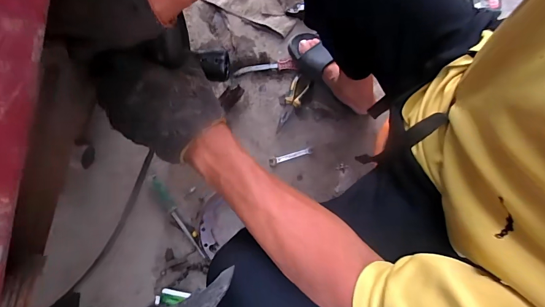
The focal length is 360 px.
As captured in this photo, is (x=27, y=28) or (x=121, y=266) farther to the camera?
(x=121, y=266)

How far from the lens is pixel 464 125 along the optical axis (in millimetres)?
387

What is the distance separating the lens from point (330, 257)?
0.356 m

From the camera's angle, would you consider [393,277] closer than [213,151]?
Yes

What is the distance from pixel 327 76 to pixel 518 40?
23.32 inches

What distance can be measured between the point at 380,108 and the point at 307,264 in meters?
0.401

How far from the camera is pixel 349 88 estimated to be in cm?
84.3

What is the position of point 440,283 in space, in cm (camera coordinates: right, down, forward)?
(13.5, 10.4, 28.6)

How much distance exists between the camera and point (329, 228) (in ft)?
1.256

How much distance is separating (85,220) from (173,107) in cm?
56.9

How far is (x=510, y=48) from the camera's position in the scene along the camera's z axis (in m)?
0.323

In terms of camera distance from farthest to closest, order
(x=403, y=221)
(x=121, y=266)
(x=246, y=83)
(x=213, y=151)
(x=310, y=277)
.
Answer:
(x=246, y=83), (x=121, y=266), (x=403, y=221), (x=213, y=151), (x=310, y=277)

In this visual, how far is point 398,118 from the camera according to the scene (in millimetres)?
539

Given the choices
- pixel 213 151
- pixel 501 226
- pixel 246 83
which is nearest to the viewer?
pixel 501 226

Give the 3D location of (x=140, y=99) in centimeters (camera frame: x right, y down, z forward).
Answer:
(-14.6, -5.9, 39.4)

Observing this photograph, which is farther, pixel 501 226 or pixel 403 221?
pixel 403 221

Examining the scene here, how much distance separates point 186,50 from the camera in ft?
1.677

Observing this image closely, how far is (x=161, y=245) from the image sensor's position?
0.862m

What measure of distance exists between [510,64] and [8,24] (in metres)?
0.361

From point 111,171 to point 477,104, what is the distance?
0.795m

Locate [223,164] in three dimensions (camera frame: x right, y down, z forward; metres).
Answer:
(-0.055, 0.013, 0.399)

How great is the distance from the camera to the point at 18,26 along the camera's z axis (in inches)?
4.26

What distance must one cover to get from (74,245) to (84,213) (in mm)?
75
